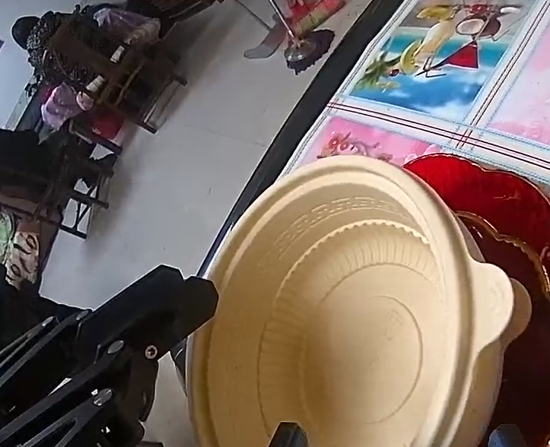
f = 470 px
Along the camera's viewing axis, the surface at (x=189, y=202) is 2.29 meters out.
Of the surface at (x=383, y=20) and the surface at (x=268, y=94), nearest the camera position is the surface at (x=383, y=20).
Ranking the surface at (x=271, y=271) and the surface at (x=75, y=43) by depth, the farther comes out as the surface at (x=75, y=43).
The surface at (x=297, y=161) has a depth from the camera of 0.40 meters.
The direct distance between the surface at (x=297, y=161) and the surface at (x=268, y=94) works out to 1.84 meters.
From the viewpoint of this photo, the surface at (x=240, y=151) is 2.10 meters away.
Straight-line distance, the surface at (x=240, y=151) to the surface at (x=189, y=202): 0.38 meters.
